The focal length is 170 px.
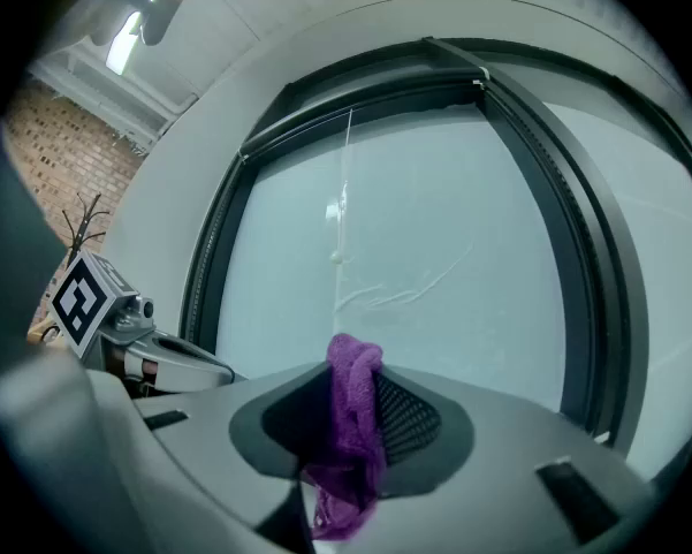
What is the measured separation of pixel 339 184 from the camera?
400mm

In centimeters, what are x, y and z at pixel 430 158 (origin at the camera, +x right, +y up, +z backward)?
(18.6, 26.6, -32.0)

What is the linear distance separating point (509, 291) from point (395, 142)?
42.5cm

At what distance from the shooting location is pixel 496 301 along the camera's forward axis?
0.212 m

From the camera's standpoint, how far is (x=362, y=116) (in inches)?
16.72

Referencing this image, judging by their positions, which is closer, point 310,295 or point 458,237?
point 458,237

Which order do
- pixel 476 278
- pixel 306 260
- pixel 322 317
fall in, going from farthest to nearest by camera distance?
pixel 306 260, pixel 322 317, pixel 476 278

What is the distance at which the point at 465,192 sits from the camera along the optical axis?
0.271 metres

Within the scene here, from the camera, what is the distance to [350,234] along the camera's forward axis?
13.62 inches

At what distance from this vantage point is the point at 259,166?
1.896ft

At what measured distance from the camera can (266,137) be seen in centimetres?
48.0

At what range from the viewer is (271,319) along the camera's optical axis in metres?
0.371

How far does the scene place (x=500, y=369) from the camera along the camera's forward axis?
184 mm

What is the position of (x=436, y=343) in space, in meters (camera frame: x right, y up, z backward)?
(0.137, -0.101, -0.234)

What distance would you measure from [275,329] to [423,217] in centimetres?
37.8

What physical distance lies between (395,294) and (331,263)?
0.142 metres

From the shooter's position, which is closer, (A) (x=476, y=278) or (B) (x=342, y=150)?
(A) (x=476, y=278)

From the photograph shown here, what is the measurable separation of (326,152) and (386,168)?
0.225 m

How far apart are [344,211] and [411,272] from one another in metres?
0.199

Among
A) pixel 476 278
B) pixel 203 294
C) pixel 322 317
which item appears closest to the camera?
pixel 476 278

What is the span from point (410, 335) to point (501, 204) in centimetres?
29.0

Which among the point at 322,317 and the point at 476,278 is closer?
the point at 476,278

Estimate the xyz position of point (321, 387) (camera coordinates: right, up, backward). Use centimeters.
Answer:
(-1.4, -6.2, -8.8)
